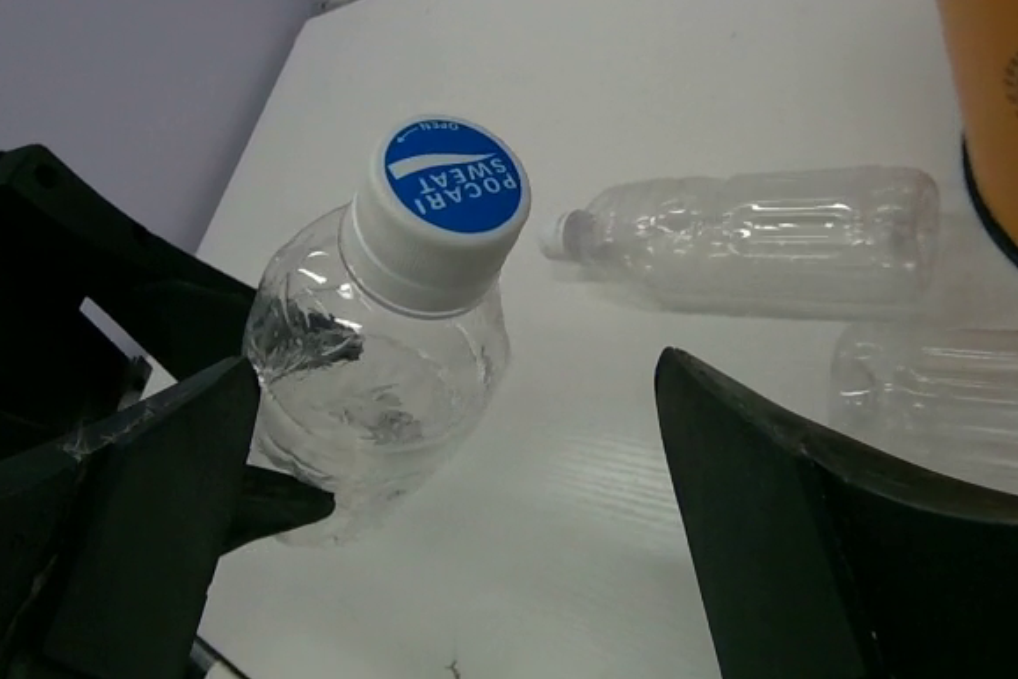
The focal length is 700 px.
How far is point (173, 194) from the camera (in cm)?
85.4
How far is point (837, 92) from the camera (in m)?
0.395
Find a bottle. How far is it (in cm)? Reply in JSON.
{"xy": [837, 243], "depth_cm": 35.8}
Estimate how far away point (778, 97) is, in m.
0.419
